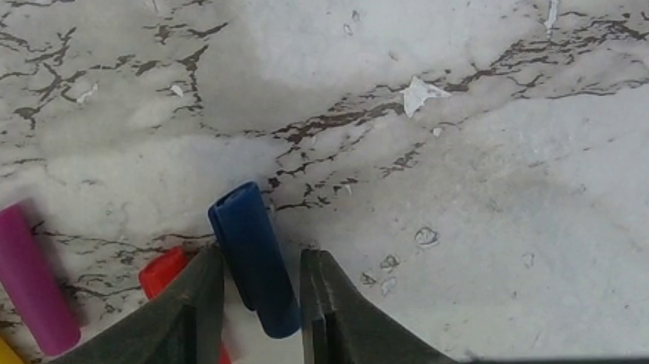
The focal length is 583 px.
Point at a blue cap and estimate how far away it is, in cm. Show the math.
Position in the image: (254, 257)
Edge pixels: (230, 272), (282, 255)
Size in the image = sqrt((282 - 230)^2 + (272 - 255)^2) = 55 px
Real size: about 1.4 cm
Distance = focal length * real size / size in the image = 583 * 1.4 / 55 = 14.8 cm
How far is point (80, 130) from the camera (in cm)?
13.9
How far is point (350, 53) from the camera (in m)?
0.132
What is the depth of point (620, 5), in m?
0.128
